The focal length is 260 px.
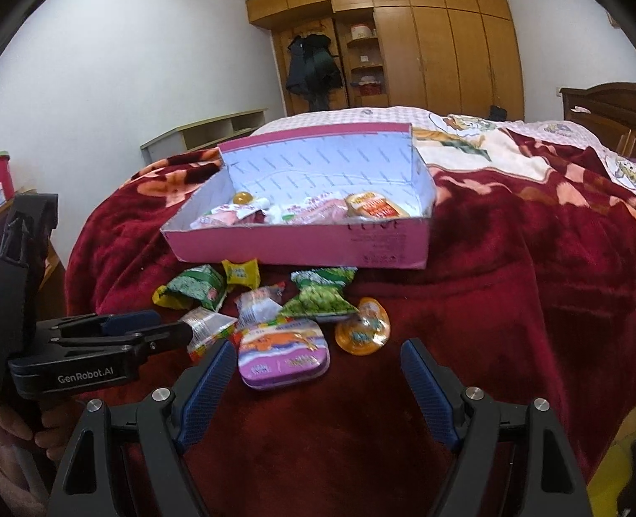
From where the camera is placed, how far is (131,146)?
124.1cm

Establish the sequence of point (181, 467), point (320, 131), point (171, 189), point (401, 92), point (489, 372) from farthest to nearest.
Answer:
point (401, 92) > point (171, 189) > point (320, 131) > point (489, 372) > point (181, 467)

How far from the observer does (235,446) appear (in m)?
0.12

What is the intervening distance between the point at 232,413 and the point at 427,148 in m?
0.61

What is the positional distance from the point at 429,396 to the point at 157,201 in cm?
53.9

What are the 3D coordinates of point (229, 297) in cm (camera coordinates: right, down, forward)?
(-8.5, 3.7, 23.8)

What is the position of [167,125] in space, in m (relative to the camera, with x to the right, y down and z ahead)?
(-1.107, -1.000, 1.488)

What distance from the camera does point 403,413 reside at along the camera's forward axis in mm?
118

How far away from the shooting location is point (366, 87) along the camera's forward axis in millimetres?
2589

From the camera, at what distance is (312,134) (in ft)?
1.01

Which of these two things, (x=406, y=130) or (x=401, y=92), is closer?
(x=406, y=130)

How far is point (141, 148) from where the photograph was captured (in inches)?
51.94

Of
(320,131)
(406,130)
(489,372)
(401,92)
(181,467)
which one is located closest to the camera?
(181,467)

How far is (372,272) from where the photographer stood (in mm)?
224

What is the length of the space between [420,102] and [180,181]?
8.968 ft

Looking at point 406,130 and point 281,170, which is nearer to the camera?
point 406,130

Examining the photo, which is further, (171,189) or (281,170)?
(171,189)

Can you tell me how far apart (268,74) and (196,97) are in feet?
4.89

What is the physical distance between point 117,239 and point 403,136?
448 mm

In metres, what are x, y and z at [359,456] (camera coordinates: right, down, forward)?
(0.022, 0.102, 0.104)

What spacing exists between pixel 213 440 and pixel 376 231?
0.18 m

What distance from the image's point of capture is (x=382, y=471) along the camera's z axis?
0.310ft

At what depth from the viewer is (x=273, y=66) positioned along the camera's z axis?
9.055 ft
